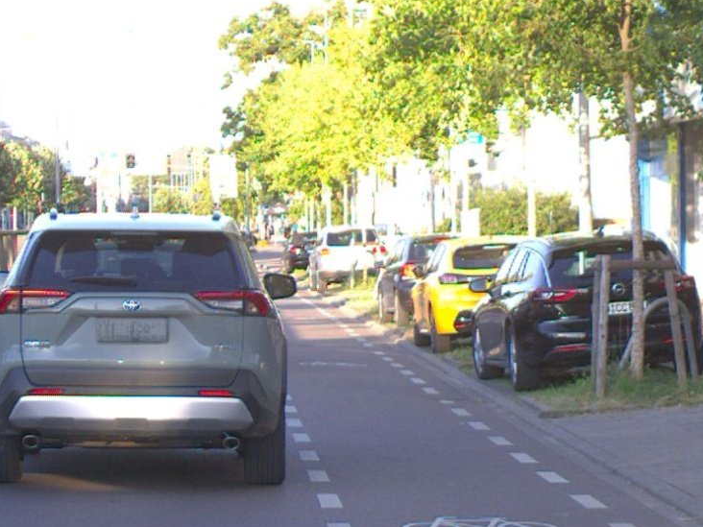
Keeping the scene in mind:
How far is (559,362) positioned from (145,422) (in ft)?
45.4

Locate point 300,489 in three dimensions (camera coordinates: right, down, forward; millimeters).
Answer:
(-302, 1327, 19449)

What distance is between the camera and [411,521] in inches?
709

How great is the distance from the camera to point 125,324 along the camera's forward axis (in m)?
18.7

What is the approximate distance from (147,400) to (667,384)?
10.8 m

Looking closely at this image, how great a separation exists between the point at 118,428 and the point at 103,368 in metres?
0.35

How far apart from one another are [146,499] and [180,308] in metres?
1.23

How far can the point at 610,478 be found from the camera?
21.5 meters

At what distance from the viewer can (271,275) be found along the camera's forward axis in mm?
18927

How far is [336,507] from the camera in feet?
62.7

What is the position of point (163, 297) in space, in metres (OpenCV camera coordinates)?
(-1.07, 0.19, 18.70)

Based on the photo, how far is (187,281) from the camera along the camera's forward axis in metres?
20.3

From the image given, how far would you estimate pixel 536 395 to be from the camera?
103 ft

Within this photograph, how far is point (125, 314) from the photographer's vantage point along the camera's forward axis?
18.7 meters

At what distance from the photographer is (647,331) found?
28896mm

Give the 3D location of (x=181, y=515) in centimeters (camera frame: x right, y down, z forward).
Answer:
(-94, 139, 1826)

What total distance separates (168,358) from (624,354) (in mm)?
10874
